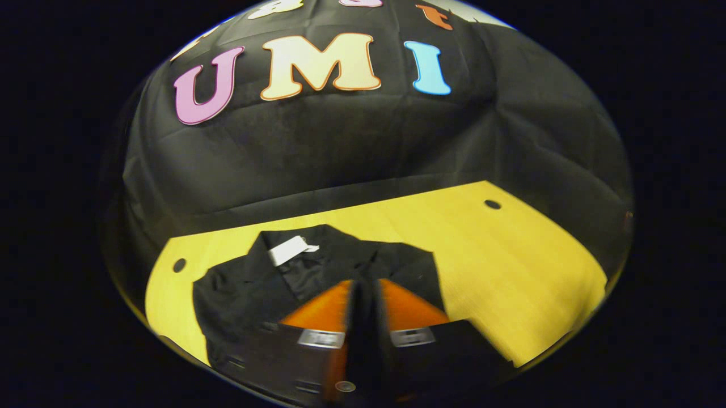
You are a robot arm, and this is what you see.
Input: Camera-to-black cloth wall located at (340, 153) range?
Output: 19.5 inches
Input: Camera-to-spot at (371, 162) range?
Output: 21.3 inches
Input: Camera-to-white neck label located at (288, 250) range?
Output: 11.6 inches
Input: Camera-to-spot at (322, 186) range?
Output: 21.4 inches
